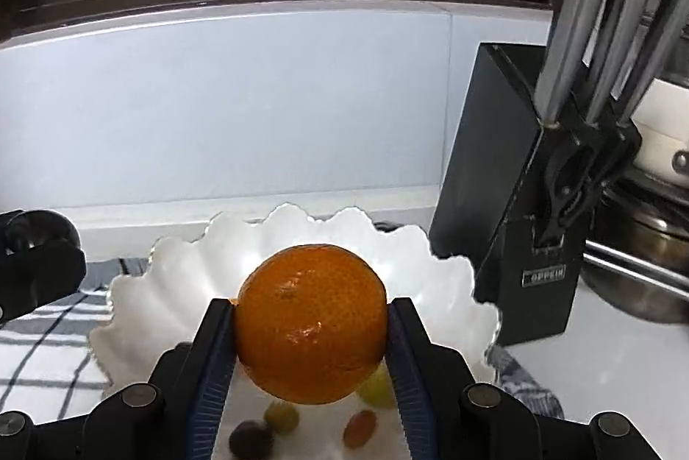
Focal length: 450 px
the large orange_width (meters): 0.040
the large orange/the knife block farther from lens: knife block
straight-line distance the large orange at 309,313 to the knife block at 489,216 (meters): 0.250
